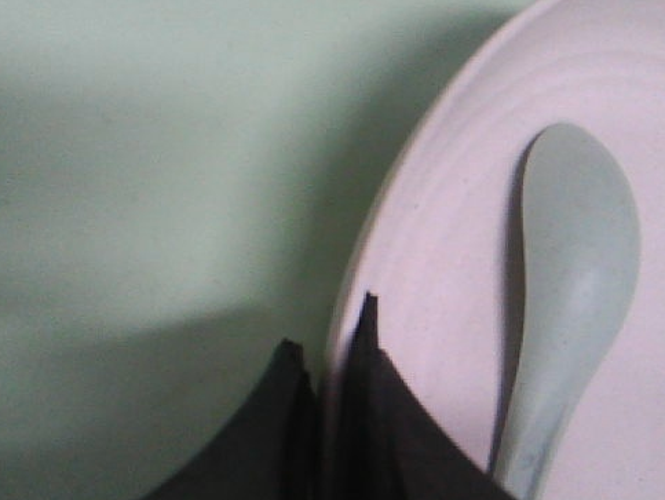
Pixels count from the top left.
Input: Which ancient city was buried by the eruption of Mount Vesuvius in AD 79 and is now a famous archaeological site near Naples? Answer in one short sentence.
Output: Pompeii was buried by the eruption of Mount Vesuvius in AD 79.
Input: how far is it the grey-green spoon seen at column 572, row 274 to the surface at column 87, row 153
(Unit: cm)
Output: Estimated: 12.3 centimeters.
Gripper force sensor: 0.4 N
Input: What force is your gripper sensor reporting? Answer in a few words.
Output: 0.4 N
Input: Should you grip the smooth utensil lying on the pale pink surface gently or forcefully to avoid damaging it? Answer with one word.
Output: Gently
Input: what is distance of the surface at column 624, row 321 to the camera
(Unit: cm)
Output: Estimated at 18.8 centimeters.
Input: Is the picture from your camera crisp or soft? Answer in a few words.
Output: Soft and slightly blurry
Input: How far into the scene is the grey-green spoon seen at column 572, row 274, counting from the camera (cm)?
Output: The camera is 17.8 centimeters from the grey-green spoon seen at column 572, row 274.
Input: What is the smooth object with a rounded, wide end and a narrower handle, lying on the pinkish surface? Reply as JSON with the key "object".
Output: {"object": "spoon"}
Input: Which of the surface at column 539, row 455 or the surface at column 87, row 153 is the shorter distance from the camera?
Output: The closer one is the surface at column 87, row 153.
